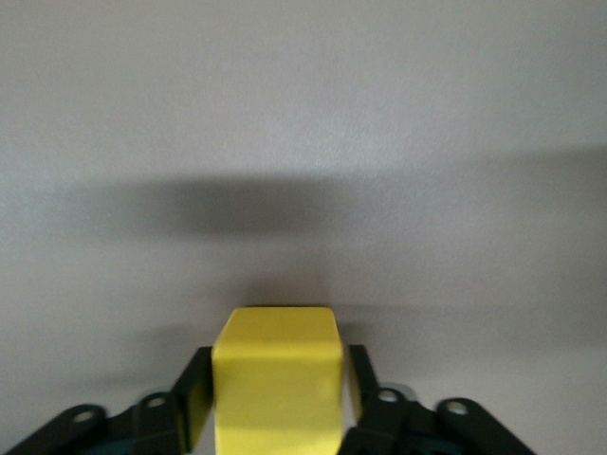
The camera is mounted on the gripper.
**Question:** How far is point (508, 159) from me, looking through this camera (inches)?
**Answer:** 6.6 inches

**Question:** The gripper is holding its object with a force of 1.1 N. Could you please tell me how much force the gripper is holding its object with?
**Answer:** 1.1 N

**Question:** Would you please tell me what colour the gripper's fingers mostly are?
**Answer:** The gripper's fingers are mostly black.

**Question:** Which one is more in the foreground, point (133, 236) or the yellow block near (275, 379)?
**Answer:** the yellow block near (275, 379)

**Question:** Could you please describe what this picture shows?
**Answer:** The picture shows a yellow block held between two black gripper fingers in front of a plain grey surface with soft shadows.

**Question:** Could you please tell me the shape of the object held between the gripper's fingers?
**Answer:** It is a rectangular block with slightly rounded edges.

